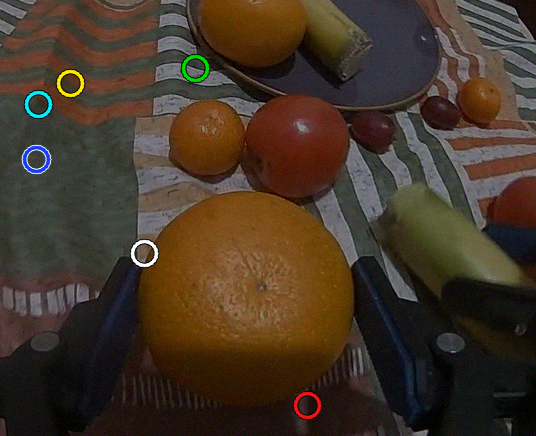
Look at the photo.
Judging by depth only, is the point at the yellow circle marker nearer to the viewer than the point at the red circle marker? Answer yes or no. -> no
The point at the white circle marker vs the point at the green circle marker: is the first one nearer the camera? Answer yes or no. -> yes
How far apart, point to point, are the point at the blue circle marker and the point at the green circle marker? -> approximately 11.1cm
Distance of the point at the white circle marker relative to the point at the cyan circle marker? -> approximately 10.0cm
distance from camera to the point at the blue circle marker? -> approximately 17.1cm
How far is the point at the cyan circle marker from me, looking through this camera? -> approximately 17.8cm
